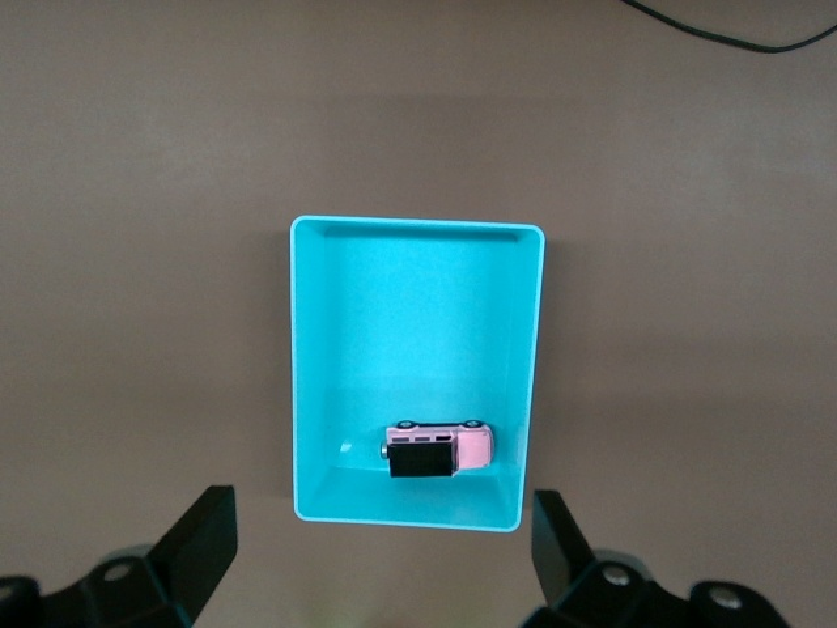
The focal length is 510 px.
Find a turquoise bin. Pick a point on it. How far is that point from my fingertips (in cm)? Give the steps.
Where the fingertips would meet: at (388, 500), depth ≈ 16.4 cm
Turquoise bin: at (413, 313), depth ≈ 57.7 cm
Forward = object depth - fingertip depth = 57.7 - 16.4 = 41.3 cm
Right of the fingertips ≈ 0.2 cm
Down from the fingertips ≈ -6.3 cm
Straight-line distance = √(forward² + right² + down²) = √(41.3² + 0.2² + (-6.3)²) = 41.8 cm
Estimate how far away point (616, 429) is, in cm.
59.0
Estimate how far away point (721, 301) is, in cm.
56.0
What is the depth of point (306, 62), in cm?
53.8
